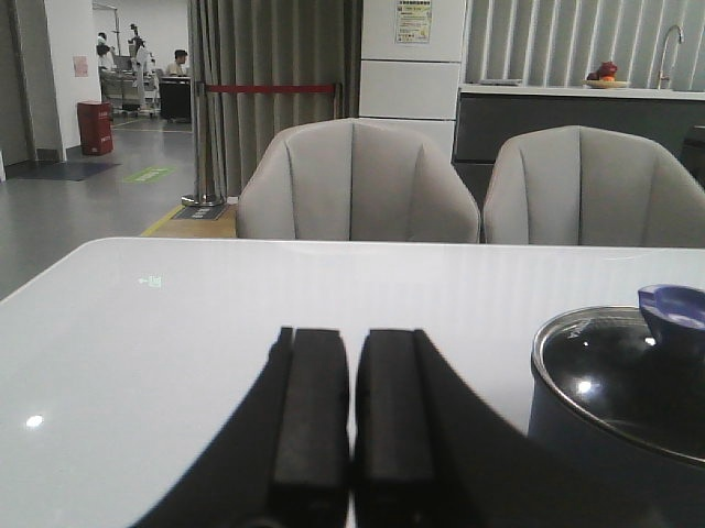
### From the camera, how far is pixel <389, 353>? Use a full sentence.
Measured from the camera, pixel <389, 353> is 0.106m away.

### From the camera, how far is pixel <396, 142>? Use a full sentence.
Measured from the camera, pixel <396, 142> is 1.183m away.

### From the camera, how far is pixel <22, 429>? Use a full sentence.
Measured from the camera, pixel <22, 429> is 0.421m away.

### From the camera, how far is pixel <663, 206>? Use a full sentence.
Measured from the camera, pixel <663, 206> is 1.142m away.

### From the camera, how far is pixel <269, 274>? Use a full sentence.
Measured from the camera, pixel <269, 274> is 0.746m away.

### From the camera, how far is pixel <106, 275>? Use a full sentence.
Measured from the camera, pixel <106, 275> is 0.729m away.

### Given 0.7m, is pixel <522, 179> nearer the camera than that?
No.

